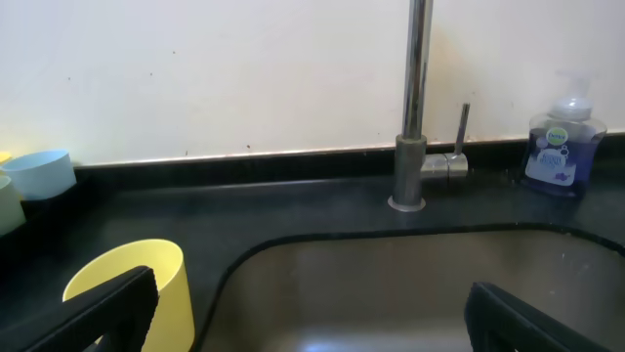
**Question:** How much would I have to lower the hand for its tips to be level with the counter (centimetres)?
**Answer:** The tips are 16.9 cm up.

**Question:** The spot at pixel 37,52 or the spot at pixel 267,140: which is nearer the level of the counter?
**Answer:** The spot at pixel 267,140 is lower.

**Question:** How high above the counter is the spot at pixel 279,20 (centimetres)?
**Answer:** It's 23.2 cm up.

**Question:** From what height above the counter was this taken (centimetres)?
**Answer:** The camera is at 24.3 cm.

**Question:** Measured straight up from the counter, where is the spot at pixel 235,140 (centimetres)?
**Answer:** It's 7.1 cm up.

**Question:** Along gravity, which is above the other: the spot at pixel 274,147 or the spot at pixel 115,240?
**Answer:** It's the spot at pixel 274,147.

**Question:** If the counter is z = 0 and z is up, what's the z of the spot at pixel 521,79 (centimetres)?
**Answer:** It's 12.7 cm up.

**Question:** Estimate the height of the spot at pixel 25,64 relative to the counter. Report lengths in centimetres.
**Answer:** It's 20.7 cm up.

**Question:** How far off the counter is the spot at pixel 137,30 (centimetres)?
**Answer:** It's 23.7 cm up.

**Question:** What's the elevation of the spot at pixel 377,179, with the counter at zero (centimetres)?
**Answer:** It's 0.0 cm up.

